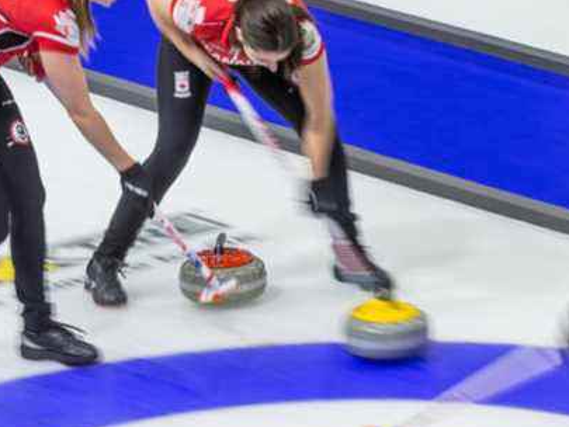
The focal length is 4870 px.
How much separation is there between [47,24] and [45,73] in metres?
0.32

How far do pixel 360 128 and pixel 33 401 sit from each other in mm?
4724

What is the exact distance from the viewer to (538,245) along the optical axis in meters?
17.3

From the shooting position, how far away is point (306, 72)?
15.1 meters

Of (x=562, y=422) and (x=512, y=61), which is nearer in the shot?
(x=562, y=422)

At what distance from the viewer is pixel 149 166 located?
625 inches

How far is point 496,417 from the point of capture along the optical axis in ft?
46.8

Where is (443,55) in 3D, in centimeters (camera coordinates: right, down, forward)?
(60, -59, 1826)

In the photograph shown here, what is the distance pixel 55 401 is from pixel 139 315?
57.2 inches

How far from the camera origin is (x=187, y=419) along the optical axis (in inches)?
560

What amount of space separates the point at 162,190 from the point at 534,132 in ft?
7.04

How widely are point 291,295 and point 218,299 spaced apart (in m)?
0.58

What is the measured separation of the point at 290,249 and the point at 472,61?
4.49 ft

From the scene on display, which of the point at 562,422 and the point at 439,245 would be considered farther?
the point at 439,245

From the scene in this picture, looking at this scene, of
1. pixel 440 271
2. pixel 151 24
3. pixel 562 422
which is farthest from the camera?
pixel 151 24

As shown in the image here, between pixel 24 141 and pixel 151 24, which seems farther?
pixel 151 24

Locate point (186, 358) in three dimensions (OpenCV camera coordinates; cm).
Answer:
(-30, 45, 1510)

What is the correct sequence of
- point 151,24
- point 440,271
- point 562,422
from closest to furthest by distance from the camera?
point 562,422 < point 440,271 < point 151,24

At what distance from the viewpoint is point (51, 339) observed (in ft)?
48.8

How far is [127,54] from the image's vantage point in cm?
2033

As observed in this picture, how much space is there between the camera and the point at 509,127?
702 inches

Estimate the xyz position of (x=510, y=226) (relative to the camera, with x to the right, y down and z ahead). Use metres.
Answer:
(0.82, 0.05, 17.60)

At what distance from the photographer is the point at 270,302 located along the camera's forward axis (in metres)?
16.1
